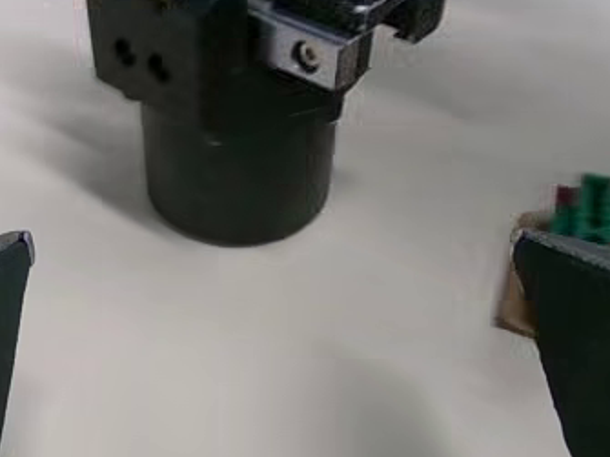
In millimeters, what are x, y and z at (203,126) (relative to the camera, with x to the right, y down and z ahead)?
(-20, -20, 139)

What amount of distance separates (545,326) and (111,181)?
123 millimetres

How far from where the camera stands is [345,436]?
0.442 feet

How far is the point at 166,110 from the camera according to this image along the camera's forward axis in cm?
14.4

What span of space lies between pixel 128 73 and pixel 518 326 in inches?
3.84

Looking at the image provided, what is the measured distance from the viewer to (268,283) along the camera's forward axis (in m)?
0.163

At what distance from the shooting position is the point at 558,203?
174 millimetres

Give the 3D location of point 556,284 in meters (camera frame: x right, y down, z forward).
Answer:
(0.032, 0.007, 0.095)

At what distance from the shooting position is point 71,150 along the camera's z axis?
7.62 inches

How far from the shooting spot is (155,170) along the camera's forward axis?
16.8cm

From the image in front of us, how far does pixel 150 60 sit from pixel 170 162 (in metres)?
0.027

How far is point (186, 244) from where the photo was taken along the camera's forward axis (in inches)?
6.72

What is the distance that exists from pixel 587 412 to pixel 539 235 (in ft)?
0.080

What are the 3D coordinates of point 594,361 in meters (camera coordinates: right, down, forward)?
(0.033, 0.015, 0.085)

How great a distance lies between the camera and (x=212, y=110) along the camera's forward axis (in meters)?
0.138

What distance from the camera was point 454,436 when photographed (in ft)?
0.448
